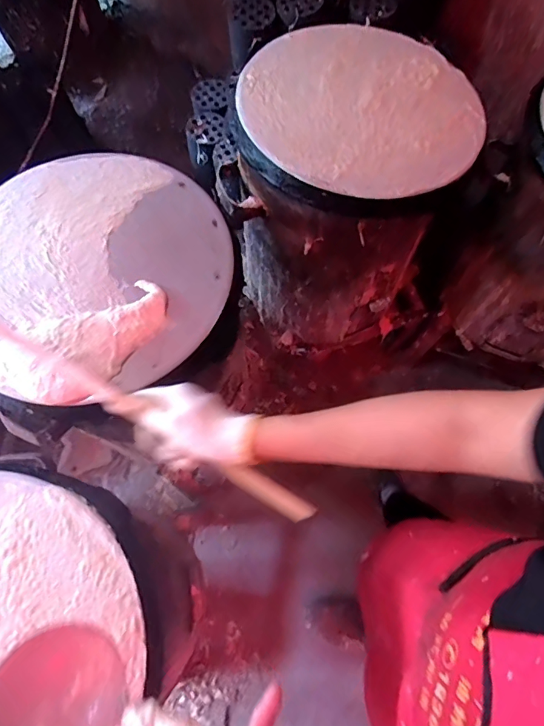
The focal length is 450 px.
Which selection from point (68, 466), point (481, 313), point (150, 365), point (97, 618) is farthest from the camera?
point (68, 466)

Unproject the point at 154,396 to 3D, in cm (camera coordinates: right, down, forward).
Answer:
(-12.2, 3.4, 46.8)

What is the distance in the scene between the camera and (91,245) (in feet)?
1.964

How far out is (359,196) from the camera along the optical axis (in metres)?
0.620

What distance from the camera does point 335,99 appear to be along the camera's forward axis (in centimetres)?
68.2

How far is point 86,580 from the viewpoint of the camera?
46.2cm

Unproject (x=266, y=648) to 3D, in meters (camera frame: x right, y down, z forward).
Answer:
(-0.015, 0.733, 1.167)

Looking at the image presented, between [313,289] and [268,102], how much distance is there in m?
0.341

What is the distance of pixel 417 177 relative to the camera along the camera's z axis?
643mm

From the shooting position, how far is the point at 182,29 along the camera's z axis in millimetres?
1816

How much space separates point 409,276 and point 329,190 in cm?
63.4

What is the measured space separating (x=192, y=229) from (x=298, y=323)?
48.0cm

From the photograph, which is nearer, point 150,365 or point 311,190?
point 150,365

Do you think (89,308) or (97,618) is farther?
(89,308)

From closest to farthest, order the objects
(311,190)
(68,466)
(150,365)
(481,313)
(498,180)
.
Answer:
1. (150,365)
2. (311,190)
3. (498,180)
4. (481,313)
5. (68,466)

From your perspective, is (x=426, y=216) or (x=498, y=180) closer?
(x=426, y=216)

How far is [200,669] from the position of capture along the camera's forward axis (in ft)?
3.734

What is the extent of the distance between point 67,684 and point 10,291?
0.446 metres

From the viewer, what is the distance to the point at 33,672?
1.106ft

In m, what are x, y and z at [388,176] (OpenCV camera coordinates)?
(0.165, -0.264, 0.641)

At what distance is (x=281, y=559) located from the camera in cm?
122.3

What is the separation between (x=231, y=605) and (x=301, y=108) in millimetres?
1157

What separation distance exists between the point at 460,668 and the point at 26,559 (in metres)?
0.422
